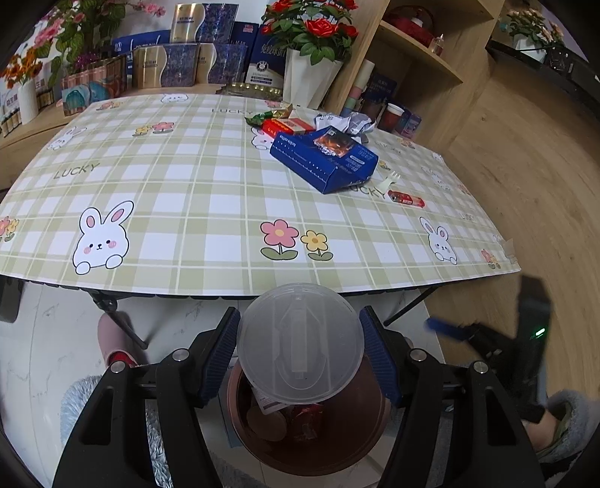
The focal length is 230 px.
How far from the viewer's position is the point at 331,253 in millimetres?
252

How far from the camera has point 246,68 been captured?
25.65 inches

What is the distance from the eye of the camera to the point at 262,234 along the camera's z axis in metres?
0.240

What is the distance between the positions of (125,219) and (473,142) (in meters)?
1.057

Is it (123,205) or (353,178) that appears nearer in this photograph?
(123,205)

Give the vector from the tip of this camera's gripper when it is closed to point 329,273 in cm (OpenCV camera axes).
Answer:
(3.2, -1.0, 10.4)

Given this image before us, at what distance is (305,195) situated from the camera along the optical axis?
0.302 m

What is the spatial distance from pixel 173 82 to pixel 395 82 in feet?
2.985

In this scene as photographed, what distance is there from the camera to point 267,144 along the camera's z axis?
1.193 feet

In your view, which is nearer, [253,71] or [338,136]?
[338,136]

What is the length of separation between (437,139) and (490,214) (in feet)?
1.190

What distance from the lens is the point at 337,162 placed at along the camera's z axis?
0.362 meters

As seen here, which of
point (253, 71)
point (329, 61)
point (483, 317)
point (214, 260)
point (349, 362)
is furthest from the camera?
point (253, 71)

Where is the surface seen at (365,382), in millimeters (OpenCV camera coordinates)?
(122, 243, 360)

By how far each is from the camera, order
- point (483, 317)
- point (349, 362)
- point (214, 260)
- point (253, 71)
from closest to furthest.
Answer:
1. point (349, 362)
2. point (214, 260)
3. point (483, 317)
4. point (253, 71)

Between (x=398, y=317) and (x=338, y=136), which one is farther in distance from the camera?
(x=398, y=317)

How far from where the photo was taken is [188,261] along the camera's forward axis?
0.195 meters

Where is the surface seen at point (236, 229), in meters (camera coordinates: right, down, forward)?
(-0.065, -0.021, 0.234)

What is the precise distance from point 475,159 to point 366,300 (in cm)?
71.3

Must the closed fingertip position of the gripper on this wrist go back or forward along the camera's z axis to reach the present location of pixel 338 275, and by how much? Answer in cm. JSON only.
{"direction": "forward", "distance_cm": 10.6}

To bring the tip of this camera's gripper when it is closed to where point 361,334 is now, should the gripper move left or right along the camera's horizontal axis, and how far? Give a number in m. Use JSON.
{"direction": "right", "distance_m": 0.036}

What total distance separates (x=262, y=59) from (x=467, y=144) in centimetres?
86.3

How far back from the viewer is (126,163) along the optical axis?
0.806 ft

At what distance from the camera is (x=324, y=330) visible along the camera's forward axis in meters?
0.123

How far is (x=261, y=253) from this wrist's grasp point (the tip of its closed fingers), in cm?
10.5

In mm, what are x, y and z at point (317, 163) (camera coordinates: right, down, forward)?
(25, -116, 298)

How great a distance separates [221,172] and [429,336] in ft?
3.153
